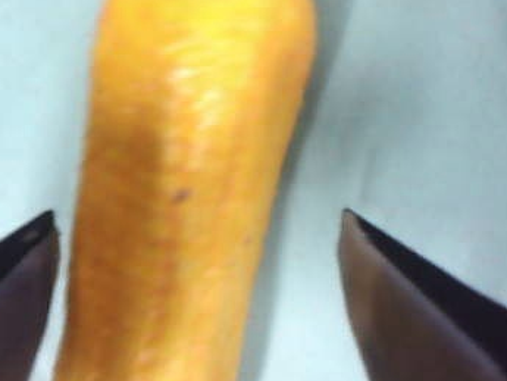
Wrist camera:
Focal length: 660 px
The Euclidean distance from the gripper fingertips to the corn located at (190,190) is 2 centimeters.
